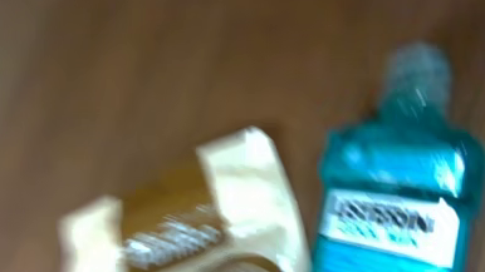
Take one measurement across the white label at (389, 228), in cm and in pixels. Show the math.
Real size ≈ 2.6 cm
Endpoints: (385, 250), (396, 196)
Size in the image = sqrt((396 - 385)^2 + (250 - 196)^2) = 55 px
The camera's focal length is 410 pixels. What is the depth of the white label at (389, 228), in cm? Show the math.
Depth = focal length * real size / size in the image = 410 * 2.6 / 55 = 19.4 cm
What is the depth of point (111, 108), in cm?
38.7
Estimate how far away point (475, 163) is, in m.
0.190
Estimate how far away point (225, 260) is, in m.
0.251
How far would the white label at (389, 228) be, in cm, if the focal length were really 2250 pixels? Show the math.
Depth = focal length * real size / size in the image = 2250 * 2.6 / 55 = 106.4 cm
